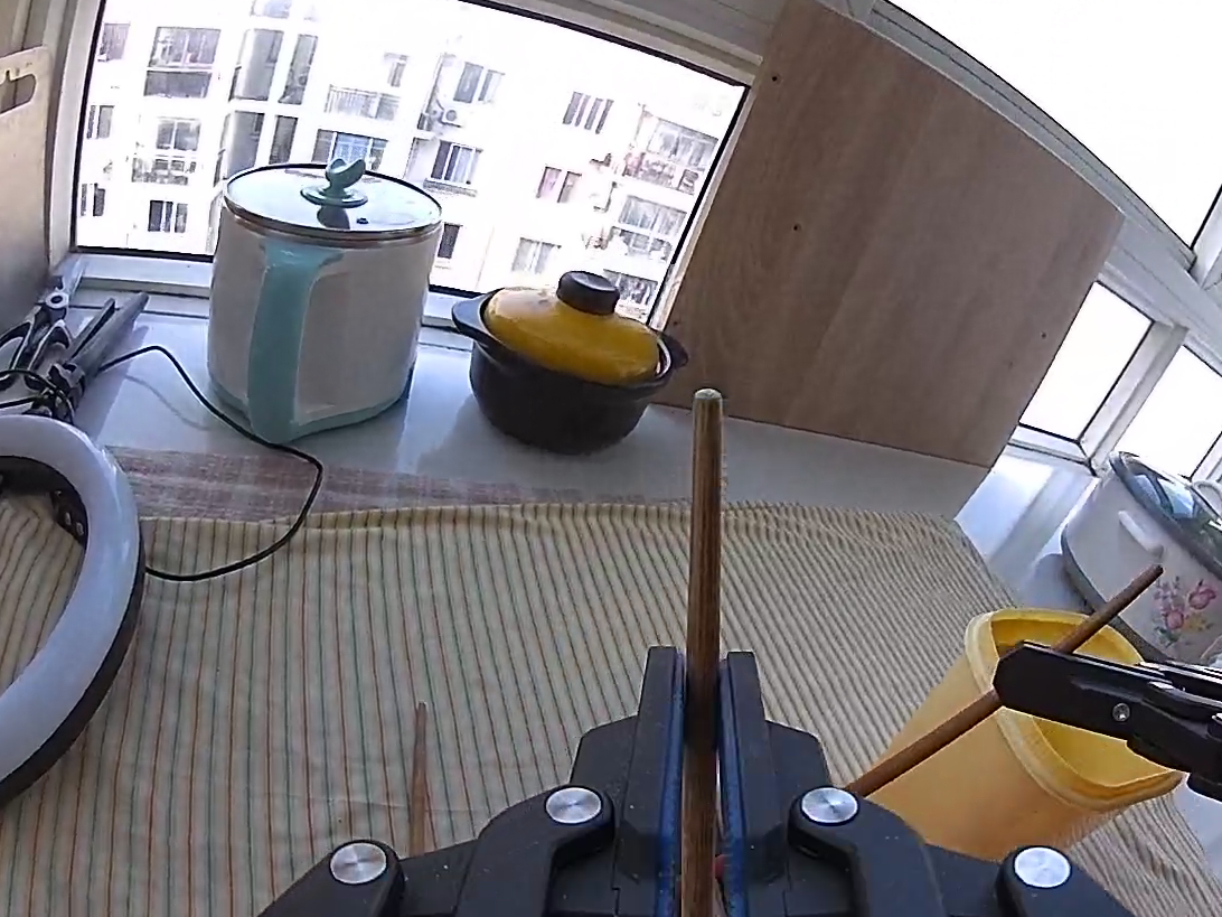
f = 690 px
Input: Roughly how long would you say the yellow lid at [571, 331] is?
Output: 5.6 inches
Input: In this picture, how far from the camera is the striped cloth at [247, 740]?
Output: 9.9 inches
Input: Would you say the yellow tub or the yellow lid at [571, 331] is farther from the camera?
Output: the yellow lid
